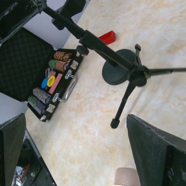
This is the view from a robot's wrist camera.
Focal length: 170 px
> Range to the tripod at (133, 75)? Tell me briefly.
Roughly 12.2 inches.
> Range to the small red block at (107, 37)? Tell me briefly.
Roughly 21.9 inches.
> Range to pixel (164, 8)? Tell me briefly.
Roughly 18.2 inches.
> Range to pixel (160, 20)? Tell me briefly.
Roughly 17.9 inches.
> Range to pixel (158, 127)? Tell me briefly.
Roughly 13.3 inches.
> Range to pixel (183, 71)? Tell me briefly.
Roughly 13.3 inches.
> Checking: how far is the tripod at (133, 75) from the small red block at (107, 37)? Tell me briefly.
Looks like 11.4 inches.
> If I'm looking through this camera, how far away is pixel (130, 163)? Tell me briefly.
Somewhere near 13.5 inches.
